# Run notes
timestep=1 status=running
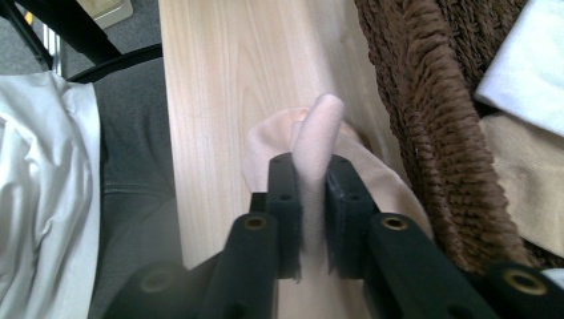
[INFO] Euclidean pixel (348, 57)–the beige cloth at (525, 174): 13.0 centimeters
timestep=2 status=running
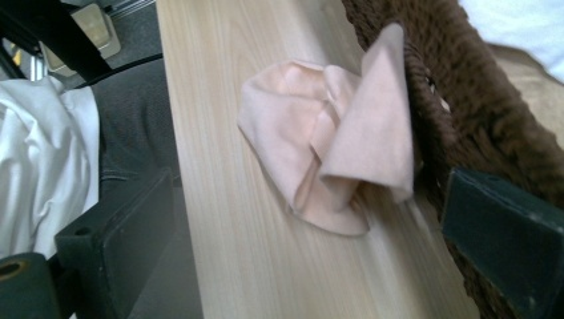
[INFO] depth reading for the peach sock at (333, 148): 14.1 centimeters
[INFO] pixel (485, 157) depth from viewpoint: 9.4 centimeters
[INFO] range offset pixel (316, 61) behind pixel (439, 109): 9.7 centimeters
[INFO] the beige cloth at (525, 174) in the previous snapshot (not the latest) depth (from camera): 15.7 centimeters
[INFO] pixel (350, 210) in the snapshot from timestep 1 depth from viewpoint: 7.5 centimeters
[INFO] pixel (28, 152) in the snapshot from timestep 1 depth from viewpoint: 25.7 centimeters
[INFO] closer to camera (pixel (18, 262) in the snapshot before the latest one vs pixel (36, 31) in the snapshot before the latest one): pixel (18, 262) in the snapshot before the latest one
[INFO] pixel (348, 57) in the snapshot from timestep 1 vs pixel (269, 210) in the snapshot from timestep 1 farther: pixel (348, 57) in the snapshot from timestep 1
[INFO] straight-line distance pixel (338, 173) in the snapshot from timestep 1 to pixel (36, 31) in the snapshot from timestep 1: 170.3 centimeters
